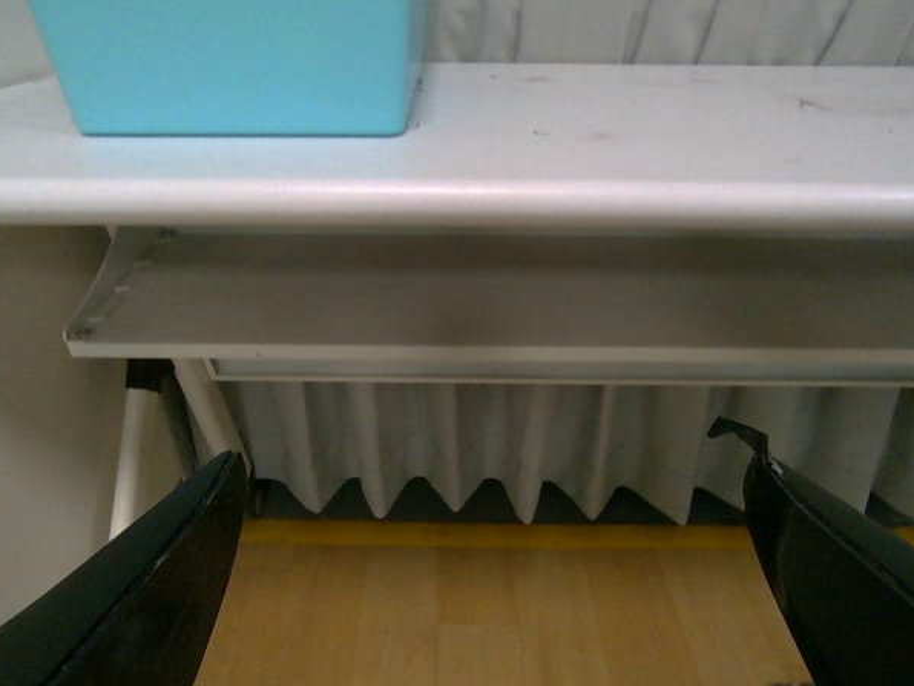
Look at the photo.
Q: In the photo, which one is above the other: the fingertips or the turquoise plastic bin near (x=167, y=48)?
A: The turquoise plastic bin near (x=167, y=48).
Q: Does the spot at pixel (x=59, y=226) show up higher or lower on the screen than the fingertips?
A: Higher.
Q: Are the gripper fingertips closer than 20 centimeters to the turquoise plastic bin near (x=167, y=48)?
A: No.
